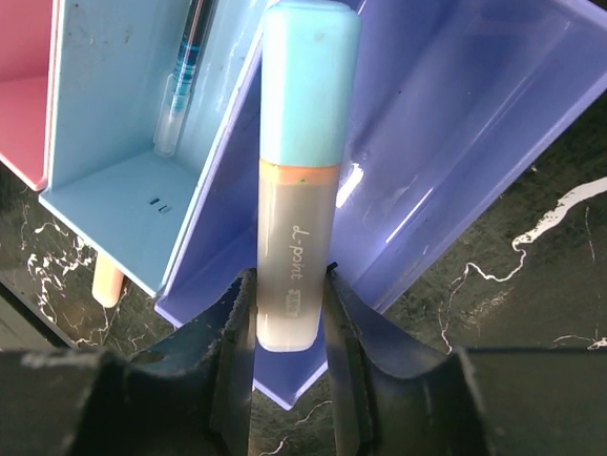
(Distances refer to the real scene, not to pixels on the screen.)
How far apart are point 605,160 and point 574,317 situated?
71mm

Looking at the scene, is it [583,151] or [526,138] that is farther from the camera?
[583,151]

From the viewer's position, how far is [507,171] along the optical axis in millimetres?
100

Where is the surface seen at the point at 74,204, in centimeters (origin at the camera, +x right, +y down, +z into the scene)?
(-10.9, -1.1, 19.2)

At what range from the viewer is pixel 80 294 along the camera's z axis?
376 mm

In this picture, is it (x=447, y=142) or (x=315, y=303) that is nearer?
(x=315, y=303)

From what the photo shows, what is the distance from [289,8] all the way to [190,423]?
0.085m

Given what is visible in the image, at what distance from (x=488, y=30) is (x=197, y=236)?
0.434 feet

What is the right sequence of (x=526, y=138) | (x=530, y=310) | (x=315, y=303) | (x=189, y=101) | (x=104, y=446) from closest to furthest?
(x=104, y=446), (x=526, y=138), (x=315, y=303), (x=530, y=310), (x=189, y=101)

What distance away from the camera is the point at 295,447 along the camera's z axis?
32.6 centimetres

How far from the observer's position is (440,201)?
16.1cm

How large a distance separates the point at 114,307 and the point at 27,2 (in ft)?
0.799

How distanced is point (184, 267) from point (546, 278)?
6.17 inches

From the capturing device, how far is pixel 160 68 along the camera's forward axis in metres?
0.198

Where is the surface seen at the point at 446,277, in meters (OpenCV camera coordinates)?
(0.069, 0.024, 0.199)

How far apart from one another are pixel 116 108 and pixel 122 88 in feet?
0.035

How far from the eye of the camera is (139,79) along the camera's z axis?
0.191 m

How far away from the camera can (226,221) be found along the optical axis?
0.187 m

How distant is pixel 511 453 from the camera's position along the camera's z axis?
0.096 feet

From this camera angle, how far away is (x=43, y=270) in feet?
1.279

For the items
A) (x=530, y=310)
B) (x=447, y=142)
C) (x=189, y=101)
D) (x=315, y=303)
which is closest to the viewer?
(x=315, y=303)

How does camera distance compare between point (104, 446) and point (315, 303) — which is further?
point (315, 303)

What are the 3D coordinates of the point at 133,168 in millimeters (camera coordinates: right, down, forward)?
(-93, -32, 222)
